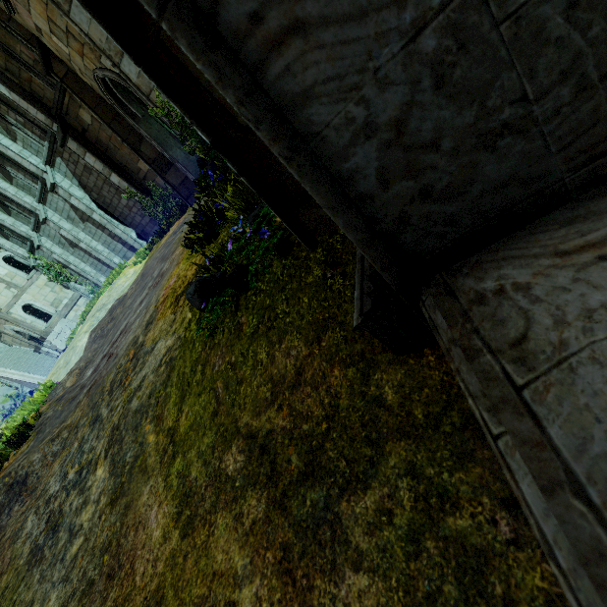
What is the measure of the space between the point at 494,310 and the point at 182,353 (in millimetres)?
2712

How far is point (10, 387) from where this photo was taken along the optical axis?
3098cm

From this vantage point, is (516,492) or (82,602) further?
(82,602)

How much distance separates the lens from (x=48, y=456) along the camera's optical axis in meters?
4.79

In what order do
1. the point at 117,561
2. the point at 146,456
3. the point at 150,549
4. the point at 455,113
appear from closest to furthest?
the point at 455,113
the point at 150,549
the point at 117,561
the point at 146,456

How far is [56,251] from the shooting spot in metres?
21.0

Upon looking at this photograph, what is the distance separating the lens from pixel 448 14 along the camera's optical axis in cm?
52

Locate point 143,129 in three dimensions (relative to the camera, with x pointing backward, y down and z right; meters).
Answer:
(-9.95, -5.50, -5.05)

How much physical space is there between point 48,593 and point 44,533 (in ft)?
3.13

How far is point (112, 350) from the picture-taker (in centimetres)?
632

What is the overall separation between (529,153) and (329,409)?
4.25ft

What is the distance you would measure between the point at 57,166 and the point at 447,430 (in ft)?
66.1

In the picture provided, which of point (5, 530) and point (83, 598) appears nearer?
point (83, 598)

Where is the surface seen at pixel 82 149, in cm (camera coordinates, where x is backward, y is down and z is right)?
(-1333, -650, -934)

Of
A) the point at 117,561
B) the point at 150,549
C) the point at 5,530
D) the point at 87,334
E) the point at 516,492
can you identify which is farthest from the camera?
the point at 87,334

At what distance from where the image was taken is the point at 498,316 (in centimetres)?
72

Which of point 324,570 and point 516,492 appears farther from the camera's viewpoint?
point 324,570

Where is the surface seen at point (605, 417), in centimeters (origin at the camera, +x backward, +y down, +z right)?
(-50, 18, 48)

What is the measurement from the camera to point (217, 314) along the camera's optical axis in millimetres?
2552

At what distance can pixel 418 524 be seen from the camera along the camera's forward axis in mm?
1074

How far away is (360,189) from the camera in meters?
0.74

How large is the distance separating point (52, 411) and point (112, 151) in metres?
11.9

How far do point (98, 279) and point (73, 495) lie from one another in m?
22.7
